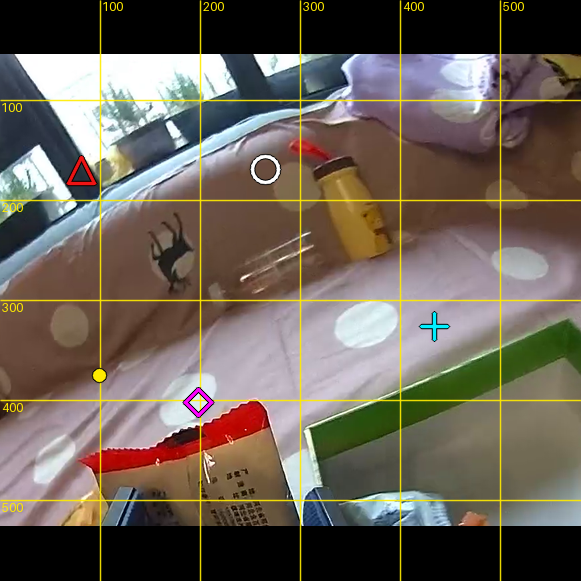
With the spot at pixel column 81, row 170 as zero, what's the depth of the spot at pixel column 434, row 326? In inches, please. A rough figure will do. -28 inches
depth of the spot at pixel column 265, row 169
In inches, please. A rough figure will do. 23 inches
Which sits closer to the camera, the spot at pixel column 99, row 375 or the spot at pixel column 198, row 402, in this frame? The spot at pixel column 198, row 402
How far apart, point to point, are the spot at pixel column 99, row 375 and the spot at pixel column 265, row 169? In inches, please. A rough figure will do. 15 inches
